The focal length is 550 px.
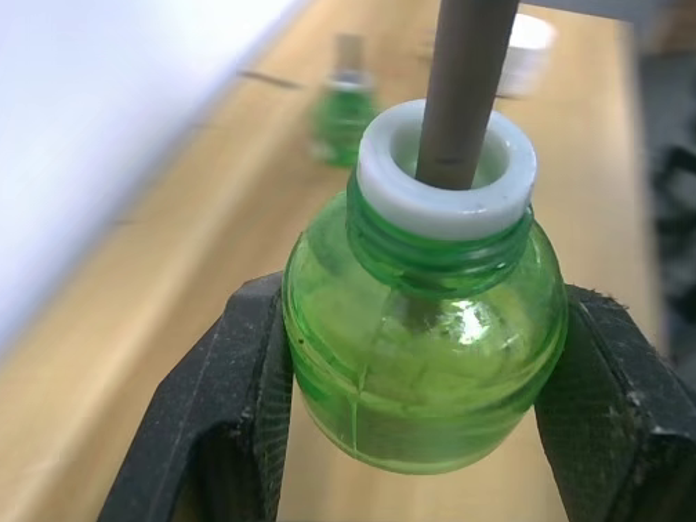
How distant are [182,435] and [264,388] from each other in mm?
11

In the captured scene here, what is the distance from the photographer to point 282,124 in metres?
0.352

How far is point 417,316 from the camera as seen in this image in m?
0.067

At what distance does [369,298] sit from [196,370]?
0.023 metres

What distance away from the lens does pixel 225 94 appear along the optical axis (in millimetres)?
382

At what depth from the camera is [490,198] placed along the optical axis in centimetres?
5.9

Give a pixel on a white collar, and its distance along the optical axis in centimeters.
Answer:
[445, 194], 6.0 centimeters

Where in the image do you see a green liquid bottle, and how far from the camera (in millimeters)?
[424,361], 68 millimeters

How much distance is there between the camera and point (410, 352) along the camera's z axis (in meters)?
0.068

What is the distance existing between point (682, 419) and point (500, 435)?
1.05 inches

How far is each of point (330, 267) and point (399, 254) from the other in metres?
0.012

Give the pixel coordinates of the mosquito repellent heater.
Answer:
(521, 47)

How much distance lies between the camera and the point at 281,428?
74mm

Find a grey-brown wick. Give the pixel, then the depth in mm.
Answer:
(475, 55), 55 mm

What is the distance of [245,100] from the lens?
37.3cm

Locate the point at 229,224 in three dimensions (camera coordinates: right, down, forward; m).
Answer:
(-0.063, -0.020, 0.293)

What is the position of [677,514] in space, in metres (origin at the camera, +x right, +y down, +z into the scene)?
(0.038, 0.029, 0.061)

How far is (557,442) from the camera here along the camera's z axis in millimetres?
78
